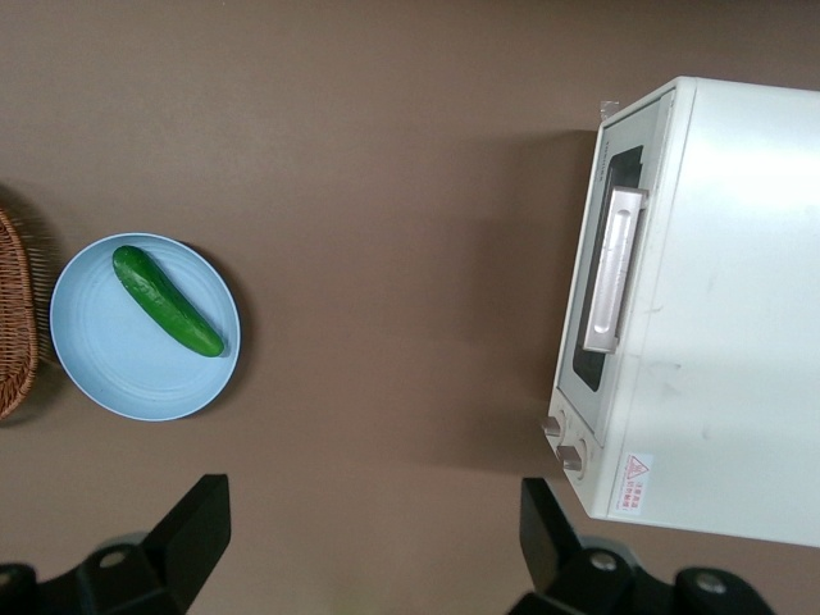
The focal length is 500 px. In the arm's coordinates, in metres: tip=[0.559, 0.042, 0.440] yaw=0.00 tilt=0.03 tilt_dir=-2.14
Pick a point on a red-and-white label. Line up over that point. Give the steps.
Red-and-white label: pixel (632, 483)
Where the gripper would land: (414, 297)
Offset right in the picture ≈ 0.182 m
Offset up in the picture ≈ -0.132 m
Picture right, in the arm's axes = (cos(yaw), sin(yaw)) = (cos(0.00), sin(0.00)) = (1.000, 0.000)
Picture up, in the arm's axes = (-sin(yaw), cos(yaw)) = (0.000, 1.000)
Move = offset right × picture right + offset up × picture up = 0.182 × (1.000, 0.000) + (-0.132) × (0.000, 1.000) = (0.182, -0.132) m
New position = tip + move = (0.559, 0.042) + (0.182, -0.132) = (0.741, -0.090) m
Distance to move = √(0.182² + (-0.132)²) = 0.225 m
Lined up before the move (within 0.02 m)? 0.225 ≥ 0.02, so no
